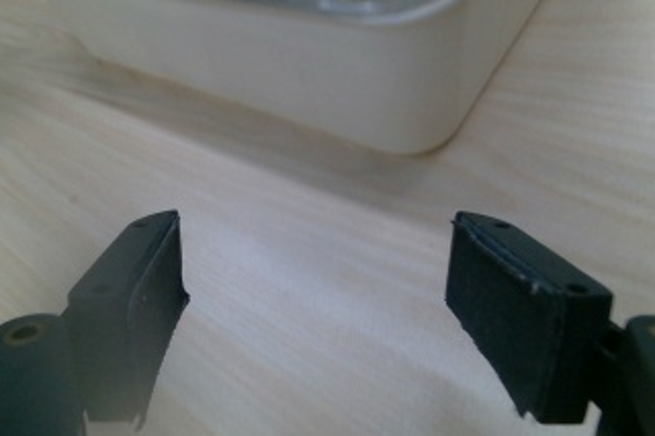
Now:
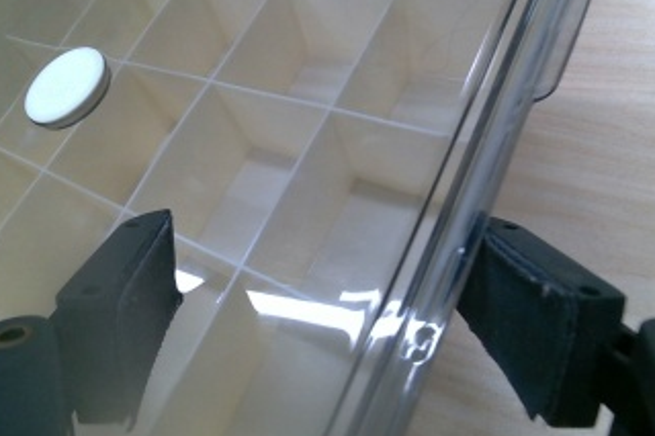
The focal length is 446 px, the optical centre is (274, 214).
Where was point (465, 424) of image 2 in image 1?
[523, 102]
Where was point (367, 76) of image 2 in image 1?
out of view
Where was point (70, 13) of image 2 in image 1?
out of view
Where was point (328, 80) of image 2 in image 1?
out of view
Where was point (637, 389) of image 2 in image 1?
on the gripper
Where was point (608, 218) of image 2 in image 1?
out of view
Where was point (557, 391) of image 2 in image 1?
on the gripper
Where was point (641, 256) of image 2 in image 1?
out of view
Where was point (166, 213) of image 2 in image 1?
on the gripper
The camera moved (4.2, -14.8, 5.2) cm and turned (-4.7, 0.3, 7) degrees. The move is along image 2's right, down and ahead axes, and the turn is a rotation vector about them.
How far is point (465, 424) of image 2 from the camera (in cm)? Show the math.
In image 1: (523, 102)
Lens distortion: small
Corrected for the turn = (523, 102) rotated by (4.7, -0.3, -7) degrees = (509, 32)
Shift in y = 32 - 424 = -392 px
Pixels from centre = 32 - 214 = -182 px
Depth = (focal length * move down - pixels from centre * move ahead) / shift = (446 * (-14.8) - (-182) * 5.2) / (-392) = (-6600.8 - (-946.4)) / (-392) = -5654.4 / (-392) = 14.4 cm
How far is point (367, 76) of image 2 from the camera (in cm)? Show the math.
In image 1: out of view, so can't triangulate
Estimated depth: about 17.1 cm
